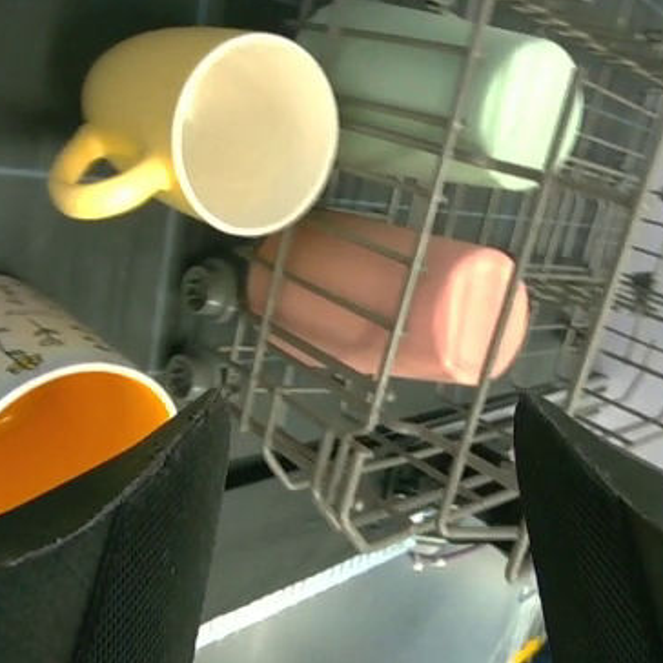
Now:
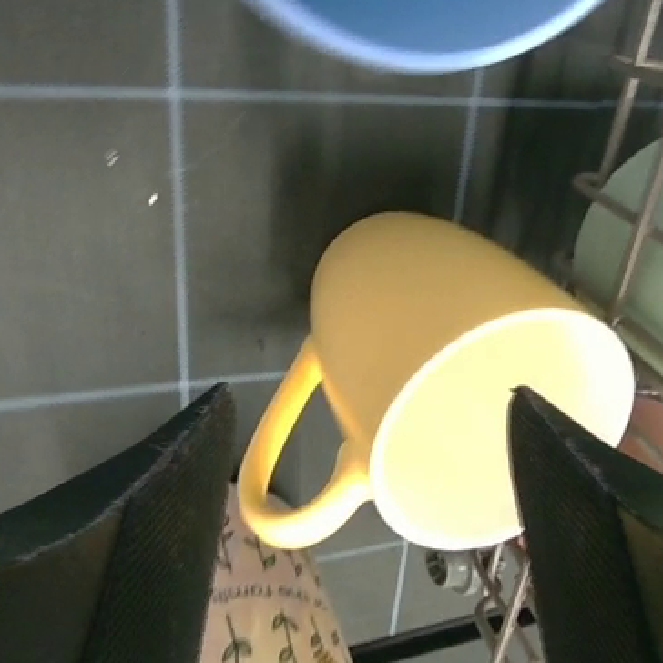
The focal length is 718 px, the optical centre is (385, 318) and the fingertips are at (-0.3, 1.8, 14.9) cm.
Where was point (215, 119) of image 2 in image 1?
out of view
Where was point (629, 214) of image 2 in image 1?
[323, 26]
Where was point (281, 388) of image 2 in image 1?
[62, 156]
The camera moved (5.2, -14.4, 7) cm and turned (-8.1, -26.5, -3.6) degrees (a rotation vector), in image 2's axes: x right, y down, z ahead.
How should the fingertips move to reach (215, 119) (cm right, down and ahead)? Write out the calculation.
Match in image 1: out of view, so can't triangulate
Estimated depth ≈ 22.9 cm
Right of the camera = (x - centre x) · depth / focal length = (215 - 385) · 22.9 / 718 = -5.4 cm
Down from the camera = (y - centre y) · depth / focal length = (119 - 318) · 22.9 / 718 = -6.3 cm
From the fingertips = (right, down, depth) - fingertips = (-5.4, -6.3, 22.9) - (-0.3, 1.8, 14.9) = (-5.1, -8.1, 8.0) cm
Between the fingers? no
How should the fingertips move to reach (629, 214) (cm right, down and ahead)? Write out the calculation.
Match in image 1: (323, 26)
Lens distortion: small
Corrected for the turn = (323, 26) rotated by (8.1, 26.5, 3.6) degrees = (704, -125)
Parallax in y = -125 - 214 = -339 px
Pixels from centre = -125 - 318 = -443 px
Depth = (focal length · move down - pixels from centre · move ahead) / parallax = (718 · (-14.4) - (-443) · 7) / (-339) = (-10339.2 - (-3101)) / (-339) = -7238.2 / (-339) = 21.4 cm
Right of the camera = (x - centre x) · depth / focal length = (629 - 385) · 21.4 / 718 = 7.3 cm
Down from the camera = (y - centre y) · depth / focal length = (214 - 318) · 21.4 / 718 = -3.1 cm
From the fingertips = (right, down, depth) - fingertips = (7.3, -3.1, 21.4) - (-0.3, 1.8, 14.9) = (7.6, -4.9, 6.5) cm
Between the fingers? no
